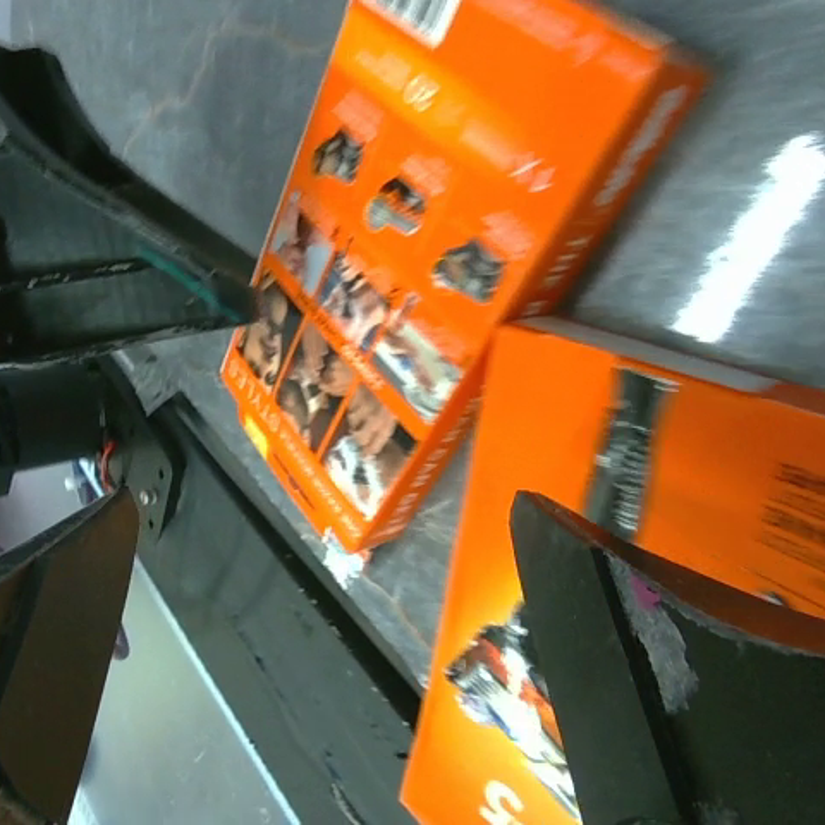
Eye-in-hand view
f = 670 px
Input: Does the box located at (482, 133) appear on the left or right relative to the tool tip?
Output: right
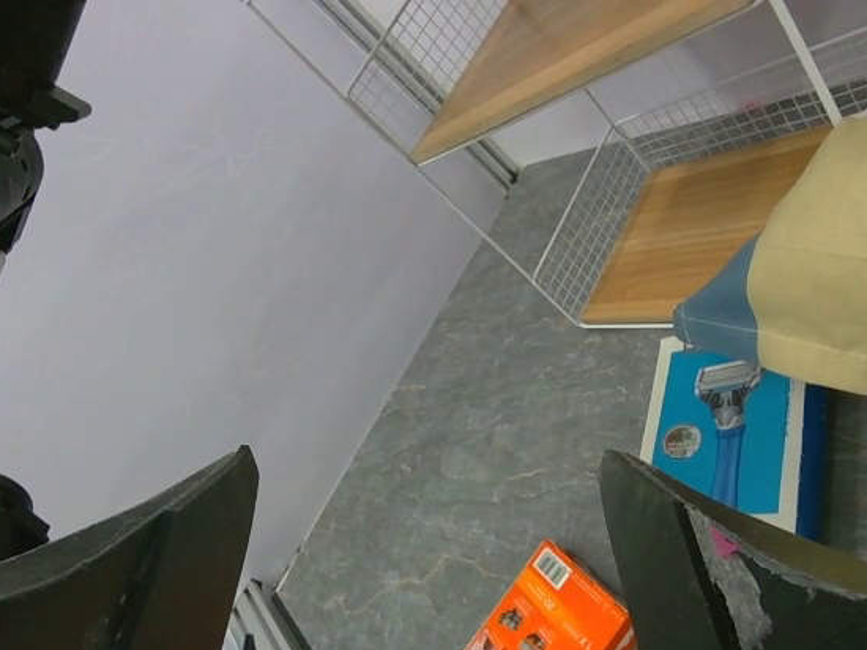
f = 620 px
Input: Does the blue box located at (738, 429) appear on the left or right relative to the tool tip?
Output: right
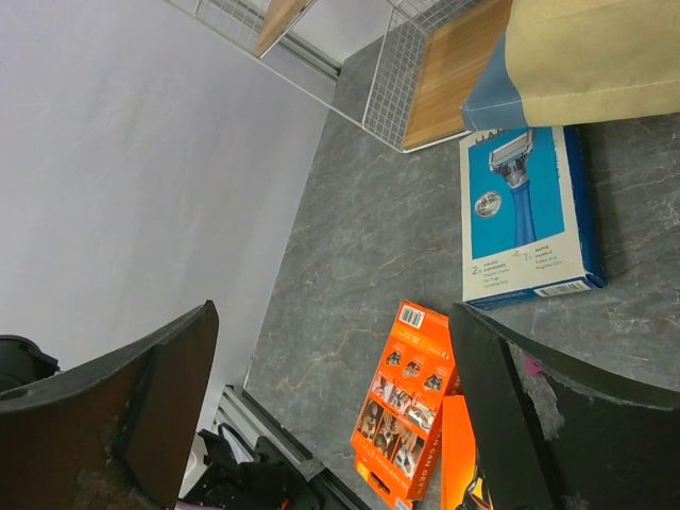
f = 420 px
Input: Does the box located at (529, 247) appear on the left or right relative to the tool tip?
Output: right
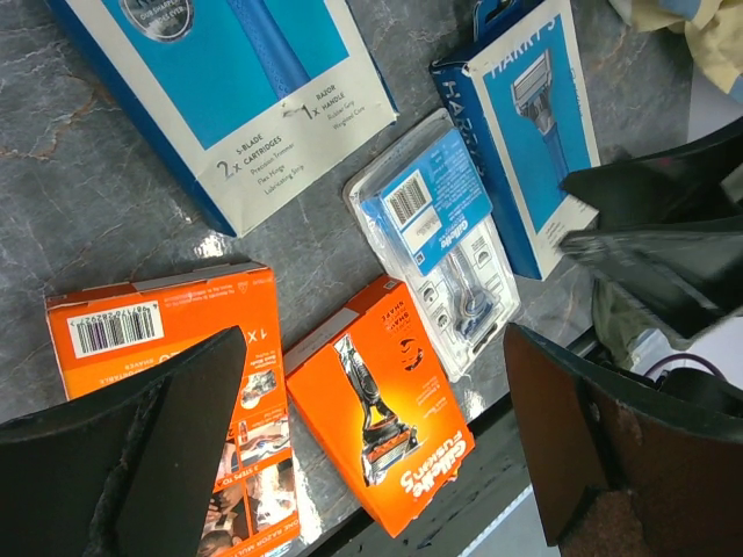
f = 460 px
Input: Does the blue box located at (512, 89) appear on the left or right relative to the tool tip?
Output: right
